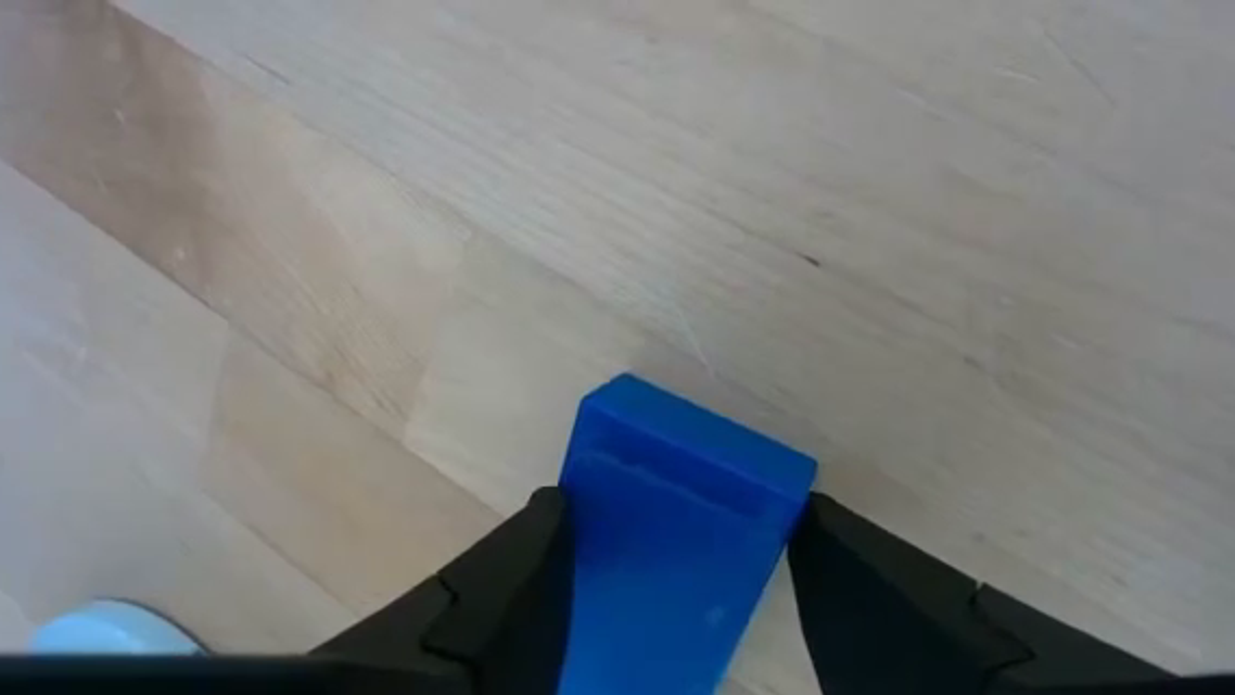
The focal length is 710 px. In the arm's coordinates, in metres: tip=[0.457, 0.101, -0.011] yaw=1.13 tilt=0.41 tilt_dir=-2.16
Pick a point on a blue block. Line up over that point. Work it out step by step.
Blue block: pixel (673, 567)
Spot straight below the gripper: (681, 520)
Error right in the image ≈ 0.004 m
Error up in the image ≈ 0.001 m
Image right, in the arm's axes = (cos(yaw), sin(yaw)) = (cos(1.13), sin(1.13)) = (0.427, 0.904)
Image up, in the arm's axes = (-sin(yaw), cos(yaw)) = (-0.904, 0.427)
Move = error right × image right + error up × image up = 0.004 × (0.427, 0.904) + 0.001 × (-0.904, 0.427) = (0.001, 0.004) m
New position = tip + move = (0.457, 0.101) + (0.001, 0.004) = (0.458, 0.105) m
Distance to move = √(0.001² + 0.004²) = 0.004 m
Lined up already (within 0.02 m)? 0.004 < 0.02, so yes
